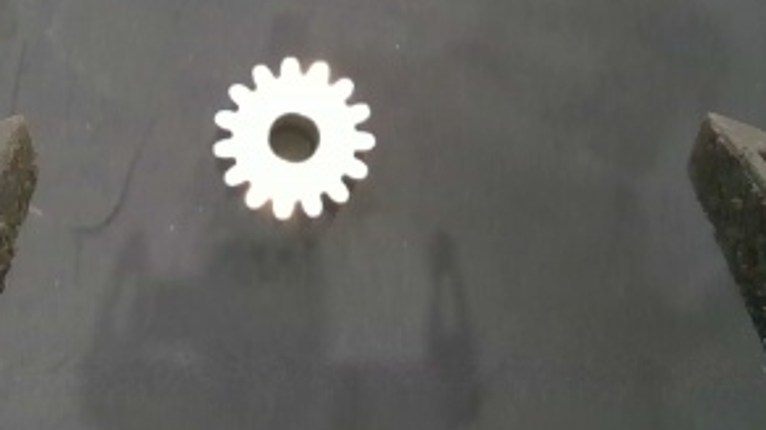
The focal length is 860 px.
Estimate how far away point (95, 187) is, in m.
0.29
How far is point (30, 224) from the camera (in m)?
0.29
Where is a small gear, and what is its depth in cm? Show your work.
Pixel: (300, 106)
Edge pixels: (221, 138), (373, 138)
Size in the image = 373 − 221 = 152 px
Actual size ≈ 4.7 cm
Distance = focal length × actual size ÷ size in the image = 860 × 4.7 ÷ 152 = 26.6 cm
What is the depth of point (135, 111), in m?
0.29
